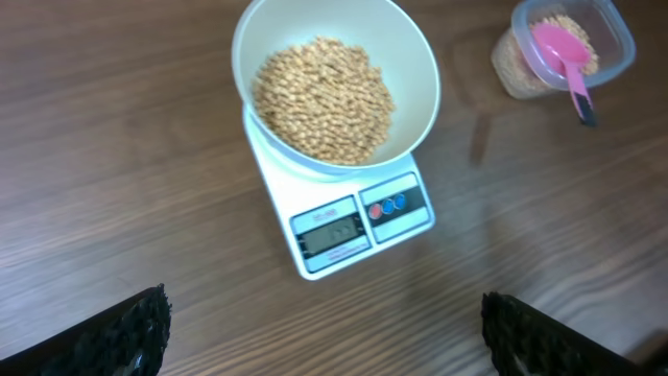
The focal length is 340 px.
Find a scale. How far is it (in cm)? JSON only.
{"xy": [351, 213], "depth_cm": 32.7}
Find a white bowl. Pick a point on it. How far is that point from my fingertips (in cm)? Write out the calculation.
Where the fingertips would meet: at (331, 308), depth ~ 9.5 cm
White bowl: at (370, 24), depth ~ 31.3 cm
Ahead = object depth - fingertip depth = 31.3 - 9.5 = 21.8 cm
Right of the fingertips ~ 3.3 cm
Down from the fingertips ~ -18.6 cm
Total distance = sqrt(ahead**2 + right**2 + down**2) = sqrt(21.8**2 + 3.3**2 + (-18.6)**2) = 28.8 cm
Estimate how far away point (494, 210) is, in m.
0.394
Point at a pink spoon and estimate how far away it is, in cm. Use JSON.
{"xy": [565, 52], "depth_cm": 40.1}
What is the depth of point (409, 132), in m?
0.291
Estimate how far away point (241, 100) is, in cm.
34.4
